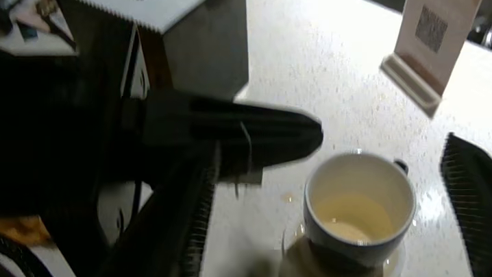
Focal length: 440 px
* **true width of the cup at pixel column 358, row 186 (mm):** 89
